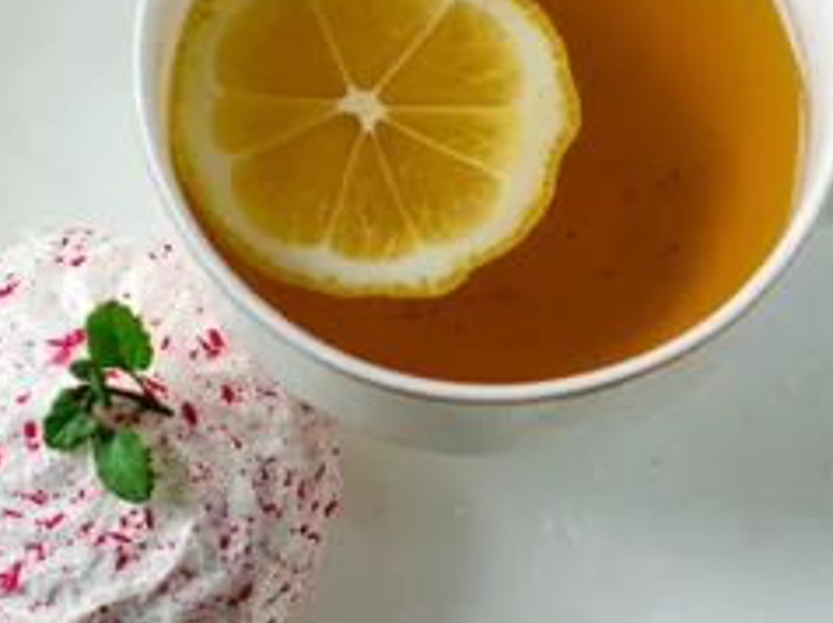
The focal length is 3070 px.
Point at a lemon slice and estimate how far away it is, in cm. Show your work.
Position in the image: (369, 110)
Edges: (173, 85), (575, 134)
Apparent span = √((575 - 173)² + (134 - 85)²) = 405 px
Physical span ≈ 5.0 cm
Distance = focal length × physical span / apparent span = 3070 × 5.0 / 405 = 37.9 cm
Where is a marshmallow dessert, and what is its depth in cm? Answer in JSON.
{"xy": [103, 460], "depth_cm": 35.6}
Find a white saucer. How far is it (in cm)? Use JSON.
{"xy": [544, 537], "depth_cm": 38.2}
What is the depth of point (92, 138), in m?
0.399
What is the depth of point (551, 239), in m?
0.384
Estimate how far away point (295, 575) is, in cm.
37.1
